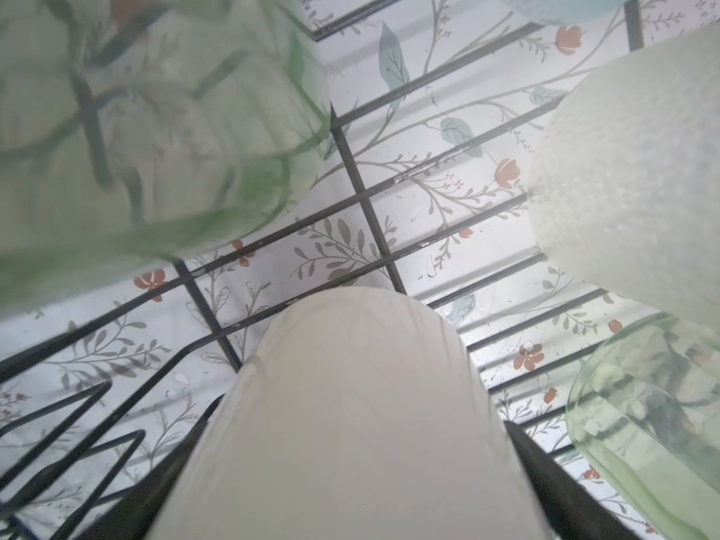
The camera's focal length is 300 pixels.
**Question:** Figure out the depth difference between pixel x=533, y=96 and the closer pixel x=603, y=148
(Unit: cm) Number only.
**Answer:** 4.5

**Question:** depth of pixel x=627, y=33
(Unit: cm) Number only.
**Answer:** 12.4

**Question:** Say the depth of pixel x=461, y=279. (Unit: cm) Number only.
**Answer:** 15.2

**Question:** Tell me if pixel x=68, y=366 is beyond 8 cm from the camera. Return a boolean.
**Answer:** True

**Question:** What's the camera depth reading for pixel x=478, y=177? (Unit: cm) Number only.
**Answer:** 13.8

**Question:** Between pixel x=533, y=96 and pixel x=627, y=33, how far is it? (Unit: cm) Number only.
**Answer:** 4.2

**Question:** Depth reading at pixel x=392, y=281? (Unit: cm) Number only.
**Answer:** 15.0

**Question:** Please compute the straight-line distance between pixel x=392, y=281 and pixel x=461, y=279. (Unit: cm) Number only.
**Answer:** 3.5

